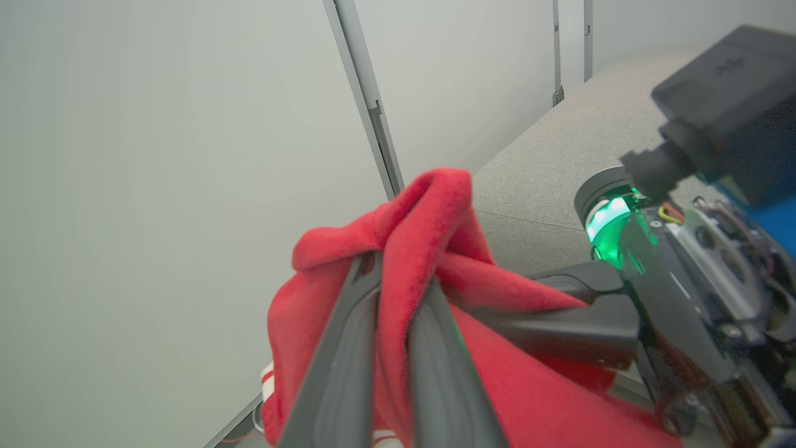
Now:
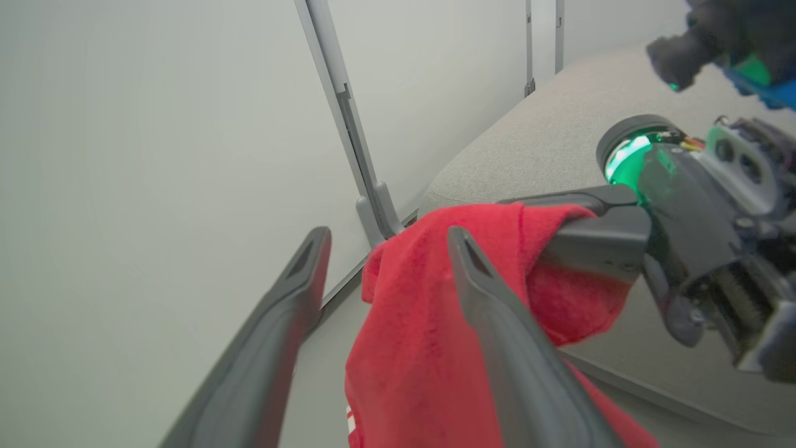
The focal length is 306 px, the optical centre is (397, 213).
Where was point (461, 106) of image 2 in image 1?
[488, 116]
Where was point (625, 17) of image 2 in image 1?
[657, 23]
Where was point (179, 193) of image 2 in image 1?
[230, 203]
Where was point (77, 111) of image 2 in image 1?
[147, 132]
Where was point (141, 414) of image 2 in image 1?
[190, 403]
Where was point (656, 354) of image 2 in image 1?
hidden
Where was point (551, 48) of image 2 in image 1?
[580, 55]
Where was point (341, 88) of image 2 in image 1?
[372, 105]
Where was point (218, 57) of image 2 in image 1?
[265, 81]
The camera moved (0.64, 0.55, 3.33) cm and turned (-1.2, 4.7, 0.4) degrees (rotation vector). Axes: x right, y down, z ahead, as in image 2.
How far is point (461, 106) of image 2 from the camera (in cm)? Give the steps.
In image 1: (488, 116)
Lens distortion: small
Without the rotation = (488, 116) rotated by (1.2, -4.7, -0.4) degrees = (461, 110)
Parallax in y = 110 - 106 = 4 px, too small to triangulate
Estimated depth ≈ 106.6 cm
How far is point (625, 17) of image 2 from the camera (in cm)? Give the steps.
In image 1: (657, 23)
Lens distortion: too large to triangulate
Estimated depth ≈ 114.1 cm
